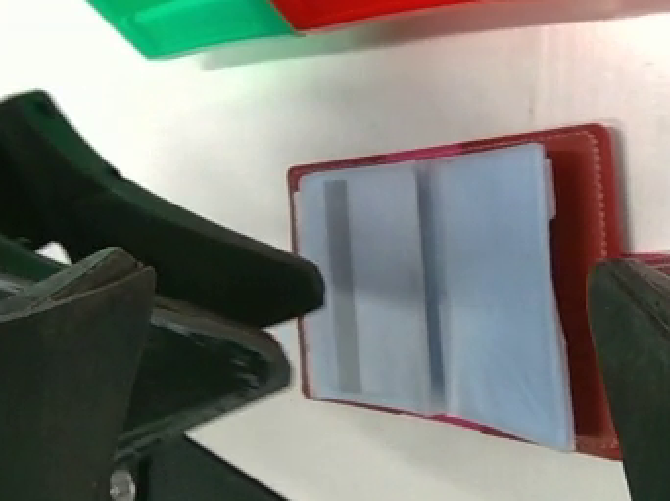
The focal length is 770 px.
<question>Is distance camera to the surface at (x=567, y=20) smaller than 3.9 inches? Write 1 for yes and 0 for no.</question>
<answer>0</answer>
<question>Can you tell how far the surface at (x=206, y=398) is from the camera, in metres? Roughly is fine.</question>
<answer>0.20 metres</answer>
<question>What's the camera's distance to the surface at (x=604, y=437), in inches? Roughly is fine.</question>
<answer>10 inches</answer>
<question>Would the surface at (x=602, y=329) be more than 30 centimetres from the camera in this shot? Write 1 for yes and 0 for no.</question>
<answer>0</answer>
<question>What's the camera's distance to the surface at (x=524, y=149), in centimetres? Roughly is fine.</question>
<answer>24 centimetres</answer>
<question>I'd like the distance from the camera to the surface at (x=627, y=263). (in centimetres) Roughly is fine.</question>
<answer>13 centimetres</answer>
